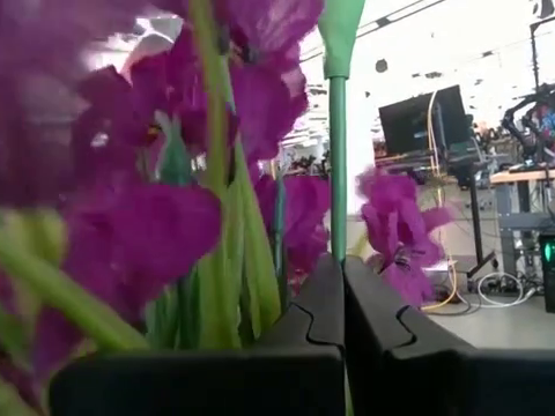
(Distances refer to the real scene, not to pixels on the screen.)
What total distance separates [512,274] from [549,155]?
36.89 inches

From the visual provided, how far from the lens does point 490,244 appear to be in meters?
3.021

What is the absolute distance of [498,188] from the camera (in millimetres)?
2697

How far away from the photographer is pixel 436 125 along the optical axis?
277.7cm

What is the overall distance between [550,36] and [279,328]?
4.135 metres

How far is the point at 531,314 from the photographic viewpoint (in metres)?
2.269

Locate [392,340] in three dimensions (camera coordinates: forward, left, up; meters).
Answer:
(0.060, -0.019, -0.022)

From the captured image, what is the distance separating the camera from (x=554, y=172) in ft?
7.784

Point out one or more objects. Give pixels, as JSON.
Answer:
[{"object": "green stalk", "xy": [337, 162]}]

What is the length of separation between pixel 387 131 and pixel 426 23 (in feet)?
5.072

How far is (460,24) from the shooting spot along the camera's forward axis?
360.0cm

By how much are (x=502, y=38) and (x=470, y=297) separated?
97.49 inches

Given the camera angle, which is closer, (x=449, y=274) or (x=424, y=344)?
(x=424, y=344)

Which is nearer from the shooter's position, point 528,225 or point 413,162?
point 528,225

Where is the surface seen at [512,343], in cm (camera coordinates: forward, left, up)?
(199.6, -132.9, -76.9)

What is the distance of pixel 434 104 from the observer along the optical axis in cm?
279.1

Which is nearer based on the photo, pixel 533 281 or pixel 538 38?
pixel 533 281

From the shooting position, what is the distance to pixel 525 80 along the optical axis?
3247 mm
